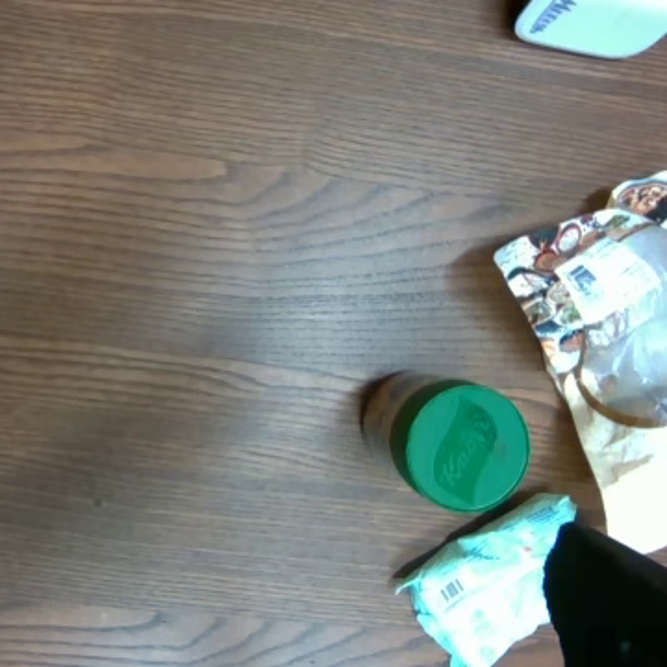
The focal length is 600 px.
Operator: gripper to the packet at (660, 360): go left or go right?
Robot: right
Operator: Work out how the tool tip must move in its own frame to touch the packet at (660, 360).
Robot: 24.1 cm to the right; 9.9 cm down; 24.5 cm forward
